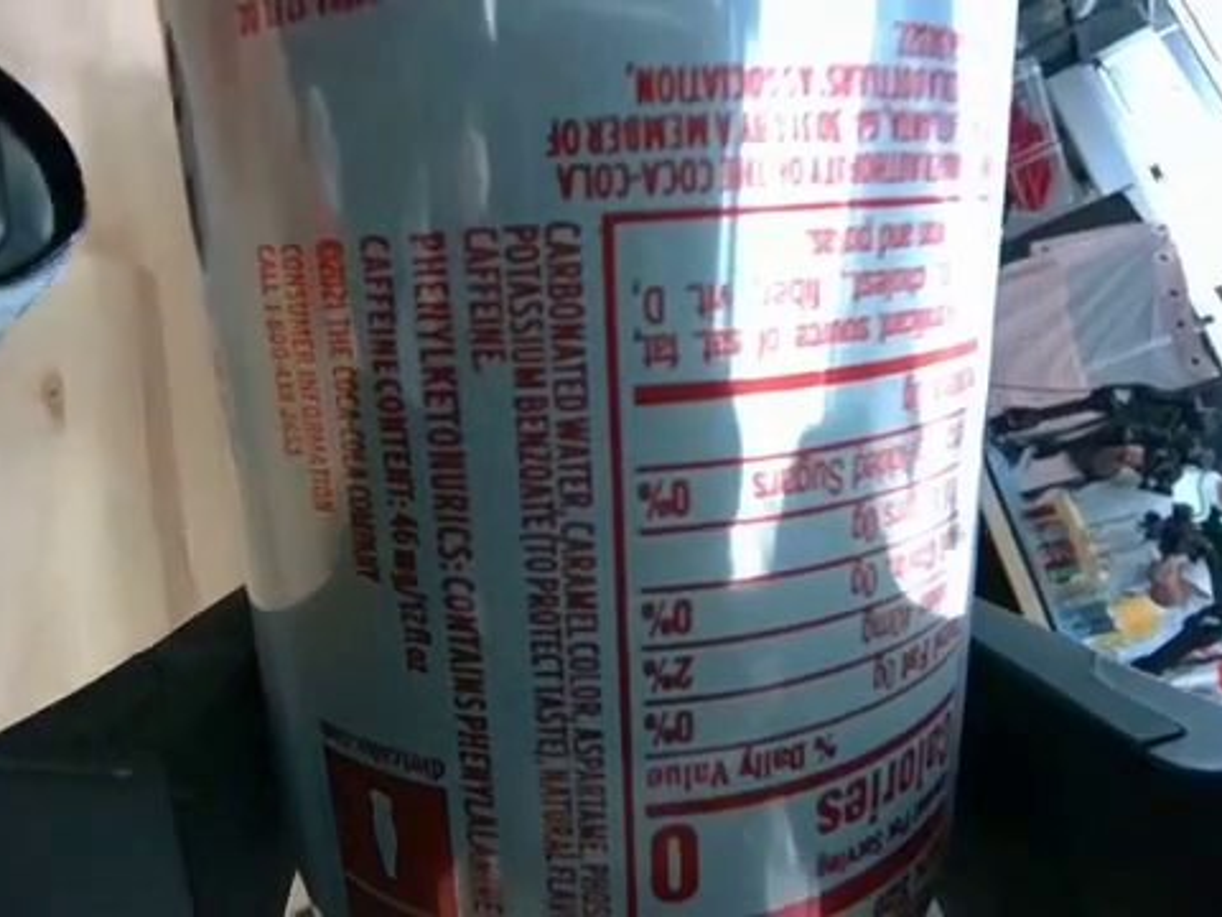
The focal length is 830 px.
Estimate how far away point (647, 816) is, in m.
0.061
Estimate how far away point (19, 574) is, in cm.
27.7
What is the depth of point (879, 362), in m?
0.060
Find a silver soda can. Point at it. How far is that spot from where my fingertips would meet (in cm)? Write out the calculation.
Where the fingertips would meet: pixel (616, 594), depth ≈ 10.9 cm
Silver soda can: pixel (599, 225), depth ≈ 5.4 cm
Ahead = object depth - fingertip depth = 5.4 - 10.9 = -5.5 cm
Right of the fingertips ≈ -0.6 cm
Down from the fingertips ≈ -3.3 cm
Total distance = √(ahead² + right² + down²) = √((-5.5)² + (-0.6)² + (-3.3)²) = 6.4 cm
